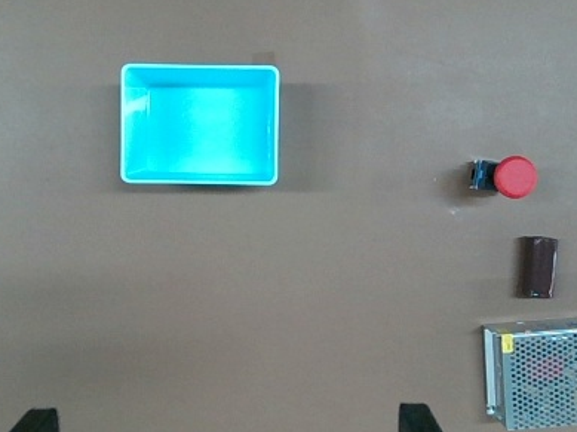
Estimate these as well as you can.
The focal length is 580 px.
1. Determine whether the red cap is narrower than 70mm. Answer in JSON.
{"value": true}
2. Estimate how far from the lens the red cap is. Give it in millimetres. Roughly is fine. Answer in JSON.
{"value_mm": 511}
